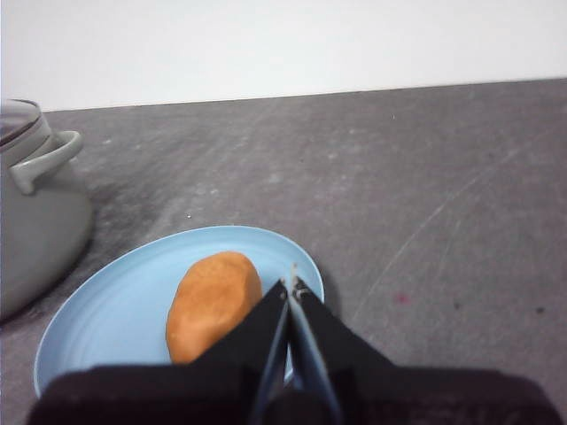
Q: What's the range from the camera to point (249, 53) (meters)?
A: 0.746 meters.
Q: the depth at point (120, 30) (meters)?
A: 0.771 meters.
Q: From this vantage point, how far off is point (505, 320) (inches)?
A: 10.6 inches.
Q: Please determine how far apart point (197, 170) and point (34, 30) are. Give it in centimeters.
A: 56.3 centimeters.
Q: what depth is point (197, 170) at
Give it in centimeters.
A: 54.5 centimeters.
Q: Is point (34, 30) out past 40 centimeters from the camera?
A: Yes.
